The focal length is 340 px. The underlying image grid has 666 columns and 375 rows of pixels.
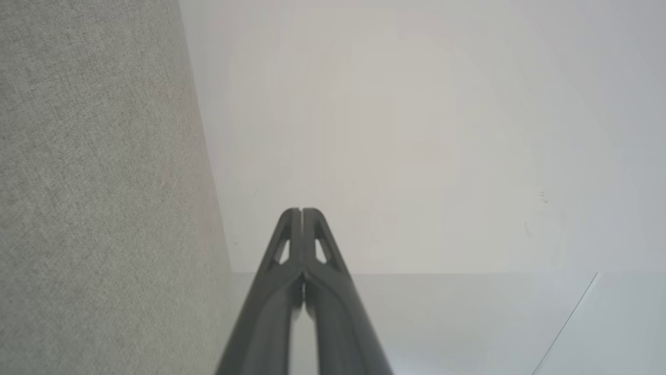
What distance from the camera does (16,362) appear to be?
5.47 inches

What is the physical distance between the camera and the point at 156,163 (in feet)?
0.890

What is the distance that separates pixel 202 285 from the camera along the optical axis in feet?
1.225

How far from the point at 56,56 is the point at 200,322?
295 mm

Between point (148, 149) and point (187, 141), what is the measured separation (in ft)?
0.299

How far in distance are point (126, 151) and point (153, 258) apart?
0.293 ft

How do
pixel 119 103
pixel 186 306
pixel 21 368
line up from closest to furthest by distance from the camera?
pixel 21 368 → pixel 119 103 → pixel 186 306

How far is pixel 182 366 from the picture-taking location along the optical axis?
309mm

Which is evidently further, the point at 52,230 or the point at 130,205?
the point at 130,205

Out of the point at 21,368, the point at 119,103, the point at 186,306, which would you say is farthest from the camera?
the point at 186,306

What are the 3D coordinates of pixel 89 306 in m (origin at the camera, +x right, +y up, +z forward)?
(-0.140, -0.069, 0.185)

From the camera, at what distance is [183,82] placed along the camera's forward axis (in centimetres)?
34.7

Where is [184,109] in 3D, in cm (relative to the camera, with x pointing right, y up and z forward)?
(-15.3, 8.0, 34.2)

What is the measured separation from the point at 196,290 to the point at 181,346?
0.059 meters

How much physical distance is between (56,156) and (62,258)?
2.11 inches

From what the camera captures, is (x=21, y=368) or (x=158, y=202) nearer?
(x=21, y=368)

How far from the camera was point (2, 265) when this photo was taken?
133 millimetres

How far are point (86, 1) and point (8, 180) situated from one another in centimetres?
11.6

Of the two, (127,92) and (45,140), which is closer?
(45,140)

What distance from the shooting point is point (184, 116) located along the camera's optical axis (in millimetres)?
341

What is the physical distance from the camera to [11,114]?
13.6 centimetres

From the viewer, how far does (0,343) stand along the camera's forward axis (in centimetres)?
13.1

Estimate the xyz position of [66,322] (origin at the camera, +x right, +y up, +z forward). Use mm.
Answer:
(-141, -72, 168)
